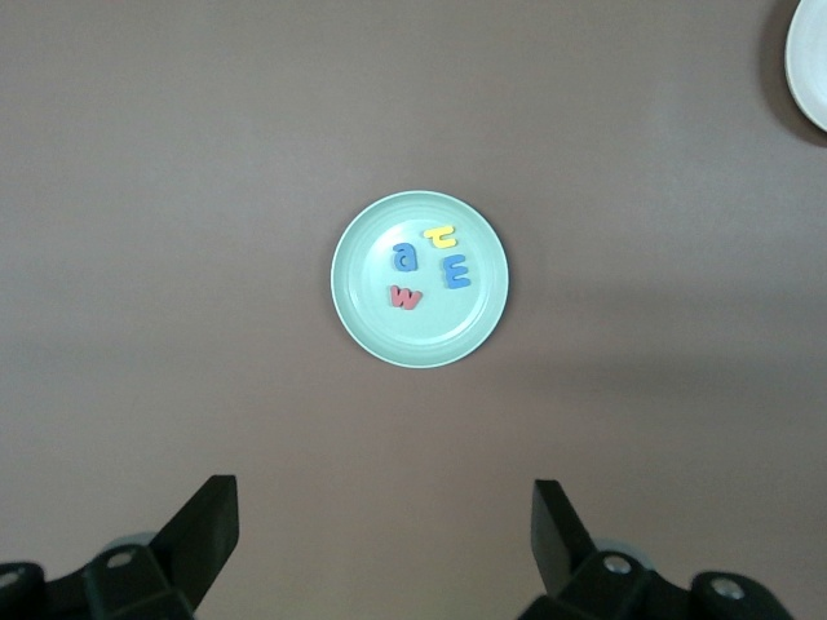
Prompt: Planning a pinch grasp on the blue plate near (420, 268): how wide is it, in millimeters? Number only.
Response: 198

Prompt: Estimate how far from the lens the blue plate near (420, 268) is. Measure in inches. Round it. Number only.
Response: 23

